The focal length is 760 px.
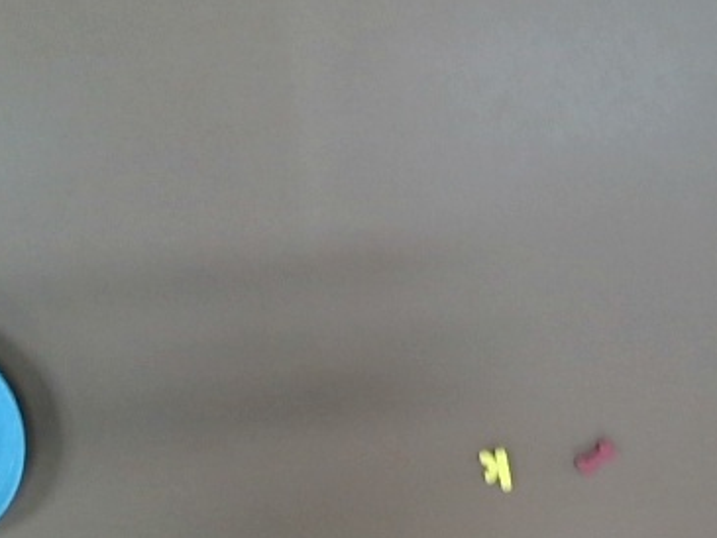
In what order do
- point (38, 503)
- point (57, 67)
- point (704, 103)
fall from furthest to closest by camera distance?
point (38, 503), point (57, 67), point (704, 103)

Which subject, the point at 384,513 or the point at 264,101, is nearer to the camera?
the point at 264,101

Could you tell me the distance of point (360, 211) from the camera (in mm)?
596

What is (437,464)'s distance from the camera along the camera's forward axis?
2.032 feet

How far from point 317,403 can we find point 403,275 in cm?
12.7

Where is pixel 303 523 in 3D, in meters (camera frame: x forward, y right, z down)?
(0.641, -0.046, 0.216)

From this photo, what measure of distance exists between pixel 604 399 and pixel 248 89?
368 millimetres

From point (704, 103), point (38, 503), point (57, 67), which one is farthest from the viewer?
point (38, 503)

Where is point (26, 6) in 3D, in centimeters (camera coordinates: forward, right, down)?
(60.3, -24.0, -19.0)

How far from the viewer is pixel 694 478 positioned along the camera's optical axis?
23.45 inches

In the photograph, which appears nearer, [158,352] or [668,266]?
[668,266]

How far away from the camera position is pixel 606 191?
0.571 m

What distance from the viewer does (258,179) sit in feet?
1.973

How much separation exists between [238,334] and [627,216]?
320mm

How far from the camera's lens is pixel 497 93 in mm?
571

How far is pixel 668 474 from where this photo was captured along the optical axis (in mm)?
598

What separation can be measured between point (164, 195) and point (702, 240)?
0.418 m

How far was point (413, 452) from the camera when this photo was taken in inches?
24.40

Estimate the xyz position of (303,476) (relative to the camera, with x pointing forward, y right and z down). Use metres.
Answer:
(0.634, -0.045, 0.174)

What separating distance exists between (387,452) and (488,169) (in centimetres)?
24.3

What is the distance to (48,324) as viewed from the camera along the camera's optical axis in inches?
25.13

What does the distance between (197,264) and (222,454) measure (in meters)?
0.160

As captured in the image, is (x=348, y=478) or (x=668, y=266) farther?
(x=348, y=478)
